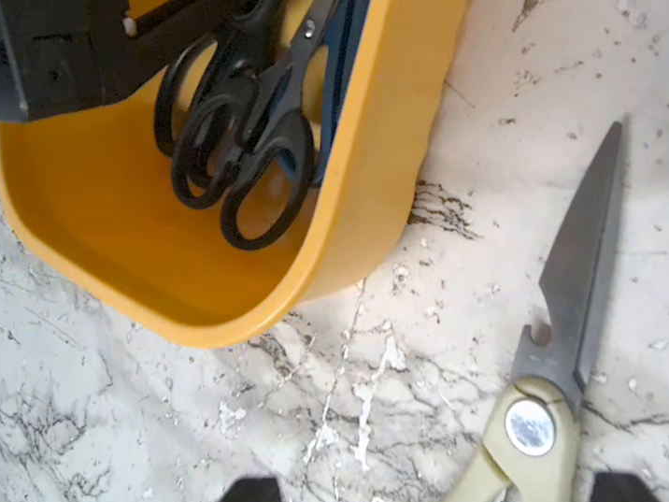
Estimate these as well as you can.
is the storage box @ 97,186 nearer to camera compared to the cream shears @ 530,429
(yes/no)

No

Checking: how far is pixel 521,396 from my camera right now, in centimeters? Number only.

18.8

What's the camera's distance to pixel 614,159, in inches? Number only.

6.9

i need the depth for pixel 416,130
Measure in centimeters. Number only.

19.3

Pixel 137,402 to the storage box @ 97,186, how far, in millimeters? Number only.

103

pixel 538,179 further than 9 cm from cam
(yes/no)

Yes

